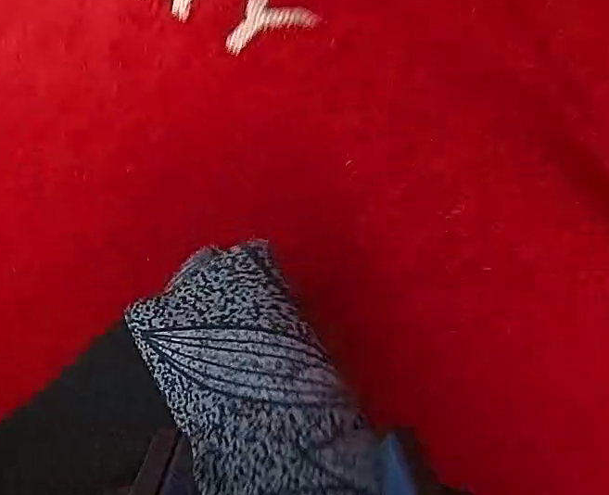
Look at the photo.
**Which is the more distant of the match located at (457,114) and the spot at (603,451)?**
There isn't a match in this view.

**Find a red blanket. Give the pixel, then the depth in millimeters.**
(484,85), 152 mm

